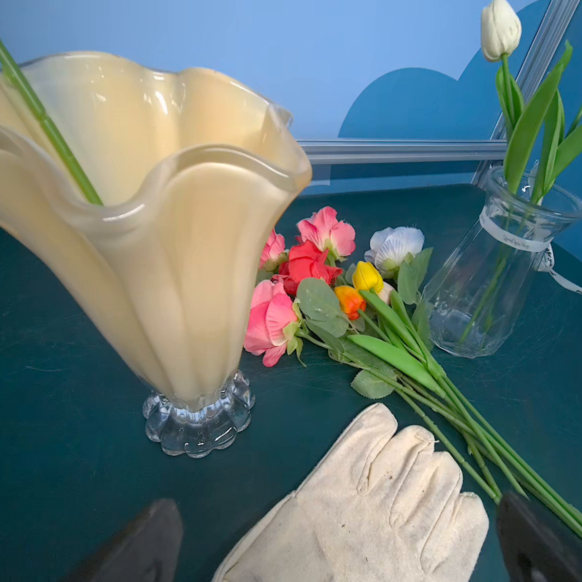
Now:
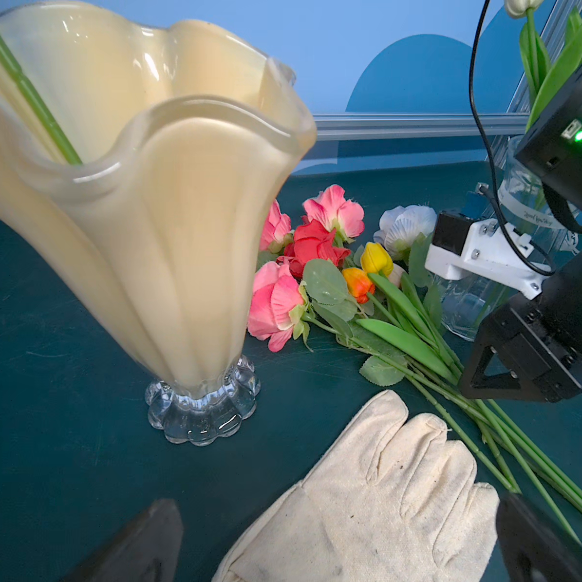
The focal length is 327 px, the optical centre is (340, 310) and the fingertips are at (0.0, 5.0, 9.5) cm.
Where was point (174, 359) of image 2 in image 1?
[175, 374]
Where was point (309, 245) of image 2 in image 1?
[302, 264]
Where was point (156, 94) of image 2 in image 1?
[165, 130]
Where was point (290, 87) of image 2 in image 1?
[287, 131]
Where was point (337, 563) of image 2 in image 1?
[328, 571]
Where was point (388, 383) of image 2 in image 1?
[378, 396]
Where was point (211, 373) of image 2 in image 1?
[208, 387]
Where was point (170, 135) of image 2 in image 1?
[185, 178]
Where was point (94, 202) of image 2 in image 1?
[120, 237]
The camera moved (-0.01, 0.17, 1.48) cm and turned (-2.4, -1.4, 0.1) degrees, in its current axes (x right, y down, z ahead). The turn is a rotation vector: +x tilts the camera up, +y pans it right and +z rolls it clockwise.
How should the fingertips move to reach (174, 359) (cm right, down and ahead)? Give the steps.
Same point in image 1: (175, 374)
Lens distortion: small
With the camera's turn undone = (175, 374) rotated by (2.4, 1.4, -0.1) degrees = (186, 359)
Parallax in x = 186 - 174 = 12 px
Pixels from centre = 186 - 340 = -154 px
Depth = (focal length · move right - pixels from centre · move ahead) / parallax = (327 · (-0.01) - (-154) · 1.48) / 12 = (-3.27 - (-227.92)) / 12 = 224.65 / 12 = 18.7 cm
Right of the camera ≈ -9.4 cm
Down from the camera ≈ 2.6 cm
Offset = (right, down, depth) - fingertips = (-9.4, 2.6, 18.7) - (0.0, 5.0, 9.5) = (-9.4, -2.4, 9.2) cm
Between the fingers? no
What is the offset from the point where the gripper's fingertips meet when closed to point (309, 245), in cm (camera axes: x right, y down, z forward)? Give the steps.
Same point in image 1: (302, 264)
Lens distortion: small
With the camera's turn undone = (302, 264) rotated by (2.4, 1.4, -0.1) degrees = (310, 250)
Parallax in y = 250 - 245 = 5 px, too small to triangulate
Estimated depth ≈ 33.6 cm
Right of the camera ≈ -3.2 cm
Down from the camera ≈ -6.2 cm
Offset = (right, down, depth) - fingertips = (-3.2, -6.2, 33.6) - (0.0, 5.0, 9.5) = (-3.2, -11.2, 24.1) cm
Between the fingers? no
